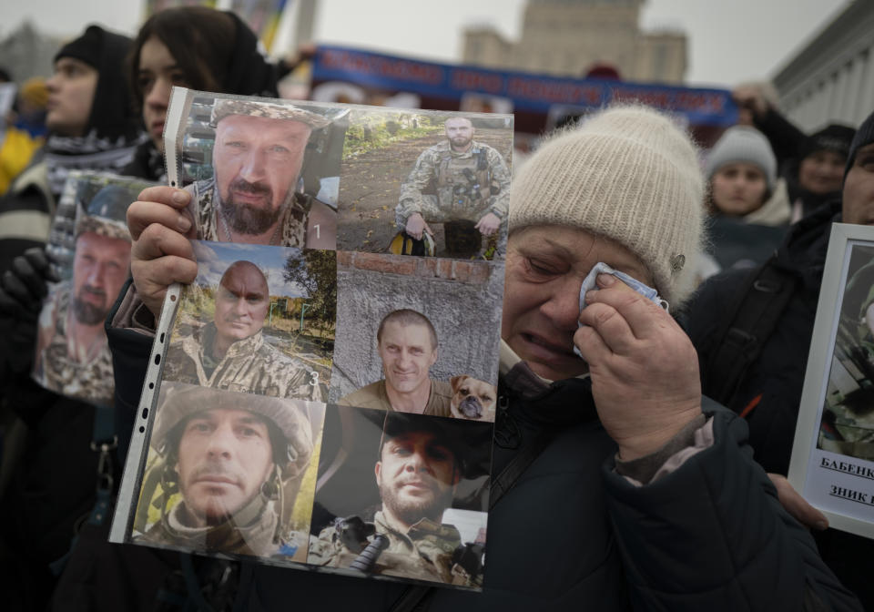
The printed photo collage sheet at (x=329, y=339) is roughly 8 in across.
